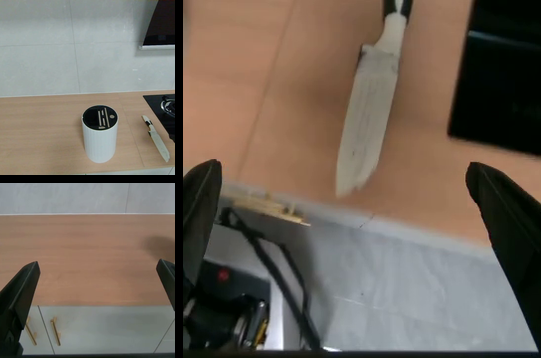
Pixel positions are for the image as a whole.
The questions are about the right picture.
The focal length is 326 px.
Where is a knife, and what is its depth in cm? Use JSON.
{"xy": [368, 103], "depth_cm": 30.5}
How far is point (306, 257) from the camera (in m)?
1.02
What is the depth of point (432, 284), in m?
0.98
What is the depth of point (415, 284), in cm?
98.7
